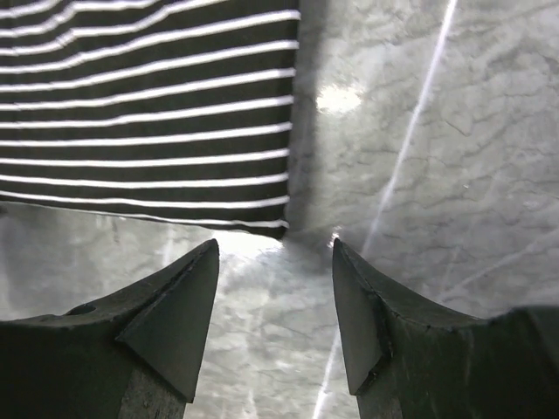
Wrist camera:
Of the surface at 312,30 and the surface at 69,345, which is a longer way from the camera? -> Of the surface at 312,30 and the surface at 69,345, the one sitting further away is the surface at 312,30.
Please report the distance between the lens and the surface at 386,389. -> The estimated depth of the surface at 386,389 from the camera is 0.068 meters.
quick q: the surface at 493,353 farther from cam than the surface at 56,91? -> no
